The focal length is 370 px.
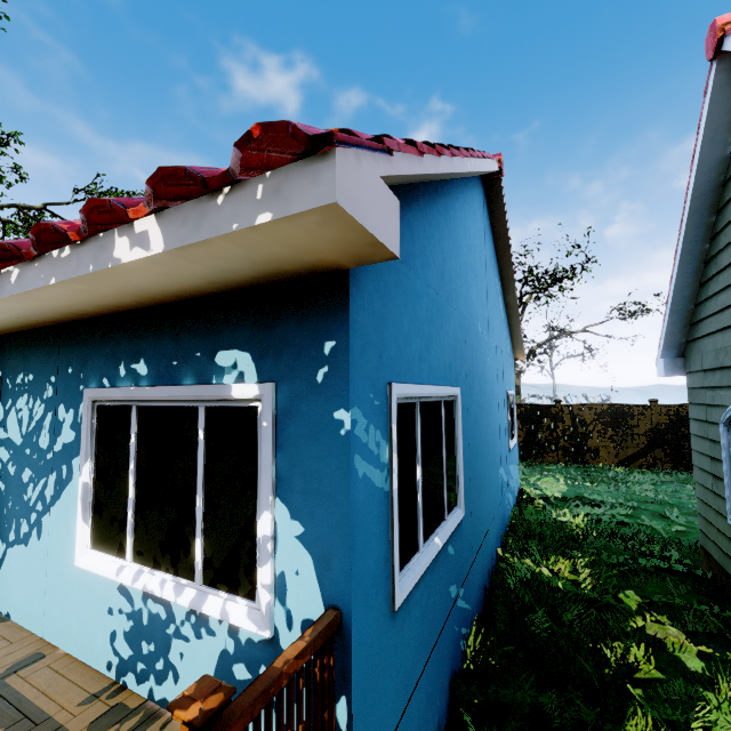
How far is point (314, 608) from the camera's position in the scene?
193 centimetres

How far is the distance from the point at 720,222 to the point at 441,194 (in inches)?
152

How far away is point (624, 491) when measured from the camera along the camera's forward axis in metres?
10.3

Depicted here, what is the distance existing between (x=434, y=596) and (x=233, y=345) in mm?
2586

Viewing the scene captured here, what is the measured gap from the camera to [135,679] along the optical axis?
253 cm

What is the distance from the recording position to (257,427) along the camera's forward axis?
7.27 ft

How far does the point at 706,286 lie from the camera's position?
5215 mm

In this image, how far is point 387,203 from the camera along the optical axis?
1710mm

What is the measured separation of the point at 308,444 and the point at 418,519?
133 cm

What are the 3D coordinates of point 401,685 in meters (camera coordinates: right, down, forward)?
(0.23, 2.05, 2.34)

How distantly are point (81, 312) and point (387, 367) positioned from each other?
97.7 inches

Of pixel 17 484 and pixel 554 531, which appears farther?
pixel 554 531

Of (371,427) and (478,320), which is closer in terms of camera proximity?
(371,427)

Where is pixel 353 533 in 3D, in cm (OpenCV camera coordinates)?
(-6, 87, 188)

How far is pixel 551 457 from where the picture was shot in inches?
575

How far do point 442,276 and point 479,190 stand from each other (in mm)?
3438

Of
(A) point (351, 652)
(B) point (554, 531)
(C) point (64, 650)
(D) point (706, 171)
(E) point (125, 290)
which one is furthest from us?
(B) point (554, 531)

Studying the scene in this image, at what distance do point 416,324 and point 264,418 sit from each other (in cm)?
143

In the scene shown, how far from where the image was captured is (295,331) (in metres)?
2.11

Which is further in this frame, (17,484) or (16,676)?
(17,484)

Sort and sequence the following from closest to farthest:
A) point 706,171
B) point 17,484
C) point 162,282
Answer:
1. point 162,282
2. point 17,484
3. point 706,171

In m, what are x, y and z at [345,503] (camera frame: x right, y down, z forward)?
(-0.10, 0.71, 1.89)

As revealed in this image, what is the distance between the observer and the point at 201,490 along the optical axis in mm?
2375
